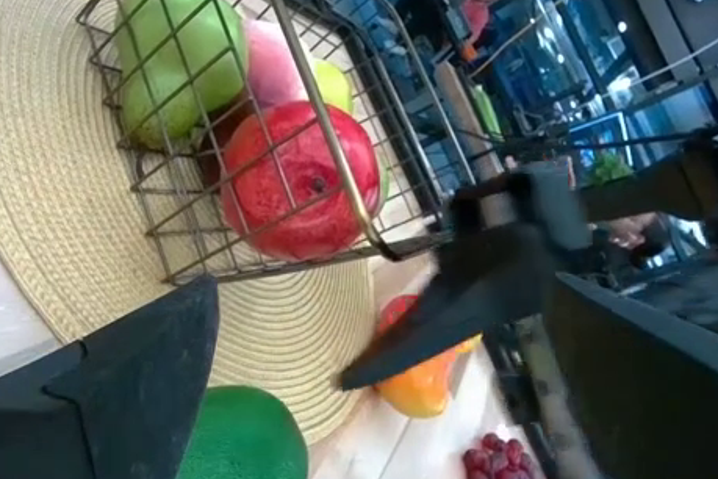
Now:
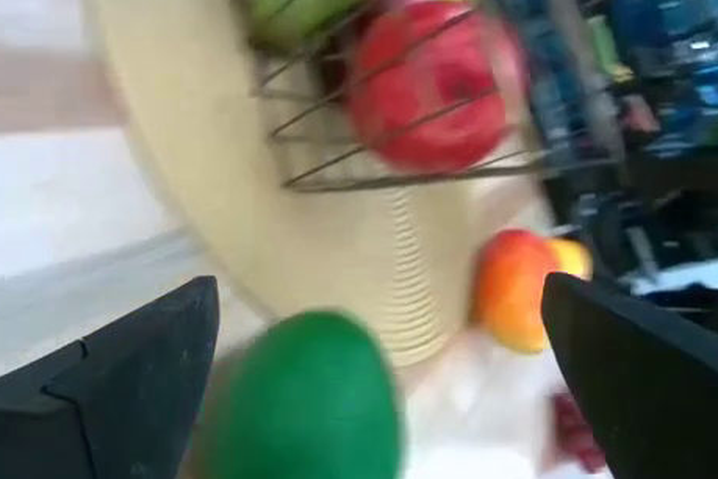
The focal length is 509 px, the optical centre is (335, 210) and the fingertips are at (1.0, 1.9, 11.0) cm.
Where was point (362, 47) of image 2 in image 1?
[230, 147]
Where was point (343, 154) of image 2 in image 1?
[226, 243]
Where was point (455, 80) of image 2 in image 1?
[313, 176]
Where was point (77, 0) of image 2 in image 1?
out of view
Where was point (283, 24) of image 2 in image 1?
[155, 127]
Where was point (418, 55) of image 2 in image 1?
[281, 153]
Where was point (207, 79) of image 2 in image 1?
[77, 184]
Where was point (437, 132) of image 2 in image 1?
[303, 222]
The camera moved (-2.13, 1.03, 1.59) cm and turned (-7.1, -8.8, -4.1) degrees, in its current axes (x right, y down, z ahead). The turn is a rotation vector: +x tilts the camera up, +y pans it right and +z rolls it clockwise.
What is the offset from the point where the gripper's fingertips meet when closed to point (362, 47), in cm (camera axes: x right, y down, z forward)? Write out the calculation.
In image 1: (230, 147)
Lens distortion: small
Without the rotation = (230, 147) rotated by (7.1, 8.8, 4.1) degrees = (315, 79)
Disparity in x = 315 − 362 = -47 px
Pixels from centre = 315 − 335 = -20 px
Depth = (focal length × move right − pixels from centre × move ahead) / disparity = (509 × (-2.13) − (-20) × 1.59) / (-47) = (-1084.17 − (-31.8)) / (-47) = -1052.37 / (-47) = 22.4 cm
Right of the camera = (x − centre x) × depth / focal length = (362 − 335) × 22.4 / 509 = 1.2 cm
Down from the camera = (y − centre y) × depth / focal length = (47 − 210) × 22.4 / 509 = -7.2 cm
Offset = (right, down, depth) − fingertips = (1.2, -7.2, 22.4) − (1.0, 1.9, 11.0) = (0.2, -9.1, 11.4) cm
Between the fingers? no
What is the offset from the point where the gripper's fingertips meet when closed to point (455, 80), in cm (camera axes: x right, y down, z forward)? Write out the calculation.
In image 1: (313, 176)
Lens distortion: small
Without the rotation = (313, 176) rotated by (7.1, 8.8, 4.1) degrees = (397, 113)
Disparity in x = 397 − 455 = -58 px
Pixels from centre = 397 − 335 = 62 px
Depth = (focal length × move right − pixels from centre × move ahead) / disparity = (509 × (-2.13) − 62 × 1.59) / (-58) = (-1084.17 − 98.58) / (-58) = -1182.75 / (-58) = 20.4 cm
Right of the camera = (x − centre x) × depth / focal length = (455 − 335) × 20.4 / 509 = 4.8 cm
Down from the camera = (y − centre y) × depth / focal length = (80 − 210) × 20.4 / 509 = -5.2 cm
Offset = (right, down, depth) − fingertips = (4.8, -5.2, 20.4) − (1.0, 1.9, 11.0) = (3.8, -7.1, 9.4) cm
Between the fingers? no
